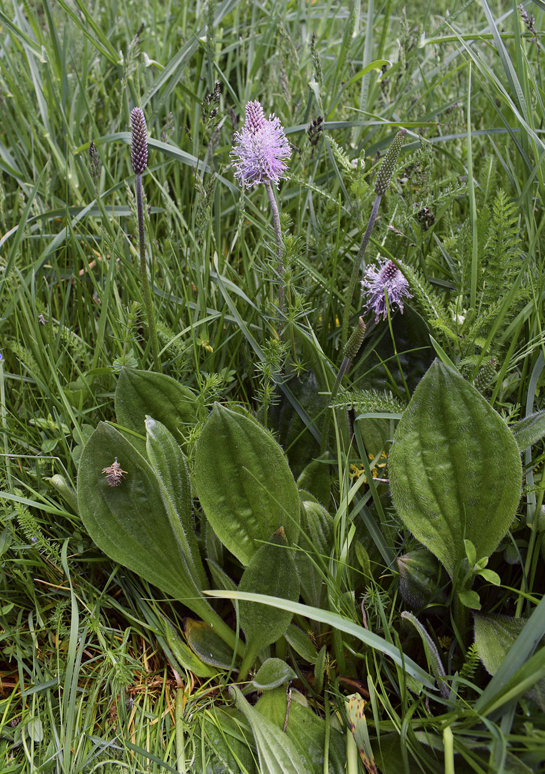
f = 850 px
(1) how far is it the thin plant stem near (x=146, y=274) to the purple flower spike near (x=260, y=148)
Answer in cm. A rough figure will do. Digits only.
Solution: 7
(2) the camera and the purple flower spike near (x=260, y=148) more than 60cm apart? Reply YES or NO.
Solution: NO
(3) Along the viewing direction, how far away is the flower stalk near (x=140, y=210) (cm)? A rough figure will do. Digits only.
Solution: 32
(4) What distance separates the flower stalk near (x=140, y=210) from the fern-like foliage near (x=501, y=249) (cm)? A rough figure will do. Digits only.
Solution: 15
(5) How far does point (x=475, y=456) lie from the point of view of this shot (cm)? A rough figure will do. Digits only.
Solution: 32
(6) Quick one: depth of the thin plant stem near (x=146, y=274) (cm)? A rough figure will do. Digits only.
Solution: 34
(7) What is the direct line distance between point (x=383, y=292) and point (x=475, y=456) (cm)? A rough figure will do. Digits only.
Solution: 9
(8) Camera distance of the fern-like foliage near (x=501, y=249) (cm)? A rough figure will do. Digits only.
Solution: 36
